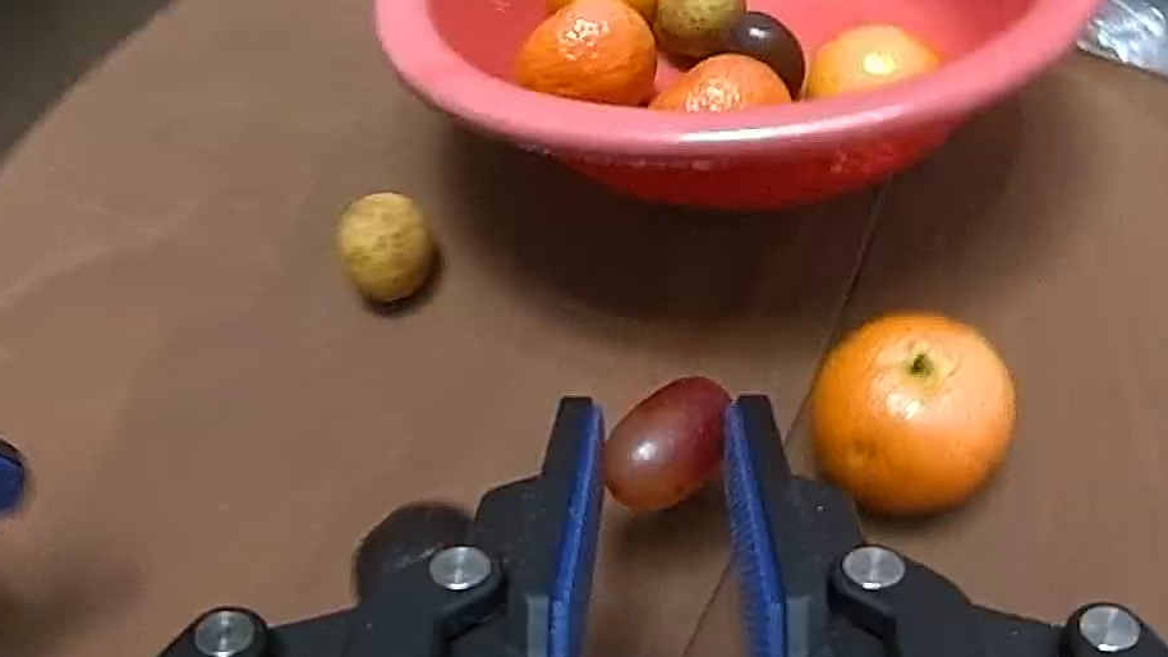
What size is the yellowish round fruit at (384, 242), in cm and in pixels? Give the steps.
Real size ≈ 2.9 cm
Edges: (367, 194), (407, 302)
Apparent size = sqrt((407 - 367)^2 + (302 - 194)^2) = 115 px
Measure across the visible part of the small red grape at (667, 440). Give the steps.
Real size ≈ 1.9 cm
Edges: (640, 402), (702, 491)
Apparent size = sqrt((702 - 640)^2 + (491 - 402)^2) = 108 px
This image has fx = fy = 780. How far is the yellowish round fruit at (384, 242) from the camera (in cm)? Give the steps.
Distance = focal length * real size / apparent size = 780 * 2.9 / 115 = 19.7 cm
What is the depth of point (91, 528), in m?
0.157
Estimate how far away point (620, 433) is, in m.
0.128
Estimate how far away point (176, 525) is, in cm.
15.6
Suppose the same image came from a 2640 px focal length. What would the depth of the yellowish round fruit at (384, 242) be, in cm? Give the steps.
Distance = focal length * real size / apparent size = 2640 * 2.9 / 115 = 66.6 cm
